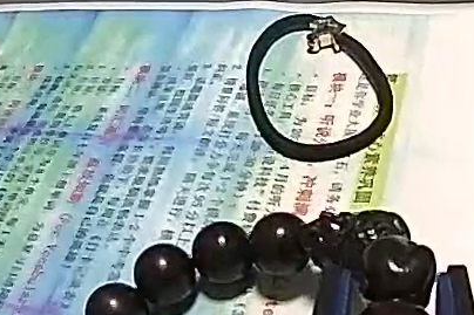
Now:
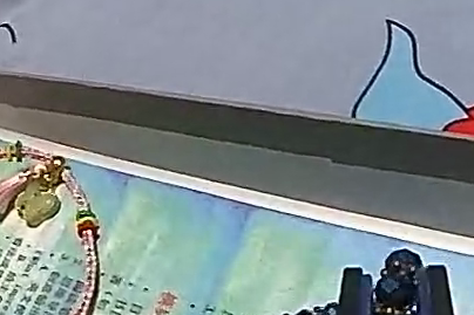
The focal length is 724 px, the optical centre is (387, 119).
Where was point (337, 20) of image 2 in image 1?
out of view
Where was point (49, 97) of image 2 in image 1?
out of view
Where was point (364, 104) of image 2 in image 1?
out of view
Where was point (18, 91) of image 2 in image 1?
out of view
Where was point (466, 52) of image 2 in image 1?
out of view
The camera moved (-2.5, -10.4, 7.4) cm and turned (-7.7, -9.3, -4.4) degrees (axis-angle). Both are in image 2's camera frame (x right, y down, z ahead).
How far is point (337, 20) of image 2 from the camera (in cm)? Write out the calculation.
Match in image 1: out of view, so can't triangulate
Estimated depth ≈ 23.6 cm
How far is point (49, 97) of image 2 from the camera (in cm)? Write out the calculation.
Match in image 1: out of view, so can't triangulate
Estimated depth ≈ 19.2 cm
